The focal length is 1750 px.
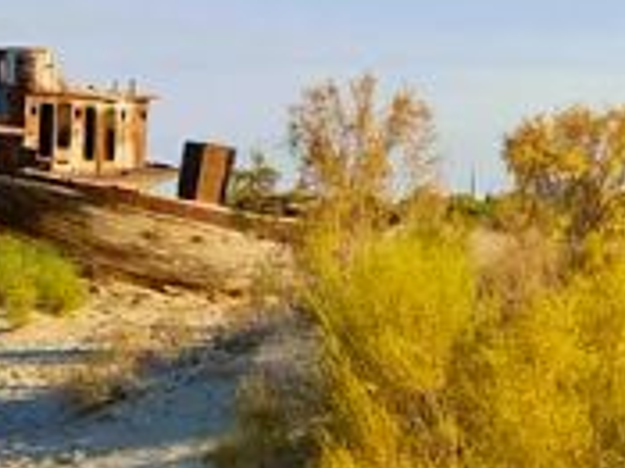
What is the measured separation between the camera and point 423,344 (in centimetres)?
718

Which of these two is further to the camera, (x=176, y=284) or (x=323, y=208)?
(x=176, y=284)

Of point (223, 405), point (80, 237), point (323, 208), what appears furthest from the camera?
point (80, 237)

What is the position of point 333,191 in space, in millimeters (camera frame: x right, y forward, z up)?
(214, 19887, 475)

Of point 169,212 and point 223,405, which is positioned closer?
point 223,405

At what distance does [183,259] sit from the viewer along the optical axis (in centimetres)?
2424

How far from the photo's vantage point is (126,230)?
24.0 m

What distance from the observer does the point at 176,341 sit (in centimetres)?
1574

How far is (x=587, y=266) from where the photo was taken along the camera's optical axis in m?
13.5

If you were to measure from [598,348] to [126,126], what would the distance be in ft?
80.5

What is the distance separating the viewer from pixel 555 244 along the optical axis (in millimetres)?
16332

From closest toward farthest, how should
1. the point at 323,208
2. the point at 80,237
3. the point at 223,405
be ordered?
the point at 223,405 < the point at 323,208 < the point at 80,237

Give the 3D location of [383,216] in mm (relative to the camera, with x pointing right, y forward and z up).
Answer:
(748, 19578, 191)

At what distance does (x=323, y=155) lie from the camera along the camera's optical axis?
20004 mm

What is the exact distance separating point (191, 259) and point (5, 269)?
2.99 m

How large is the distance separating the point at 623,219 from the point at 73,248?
7477 mm

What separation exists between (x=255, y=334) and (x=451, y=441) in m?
8.29

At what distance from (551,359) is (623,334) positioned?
644mm

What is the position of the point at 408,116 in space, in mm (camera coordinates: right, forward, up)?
(1035, 20057, 1309)

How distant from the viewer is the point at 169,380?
47.3ft

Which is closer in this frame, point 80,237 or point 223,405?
point 223,405

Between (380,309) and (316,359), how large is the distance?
7.89ft

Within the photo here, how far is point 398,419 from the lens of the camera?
6.97 metres
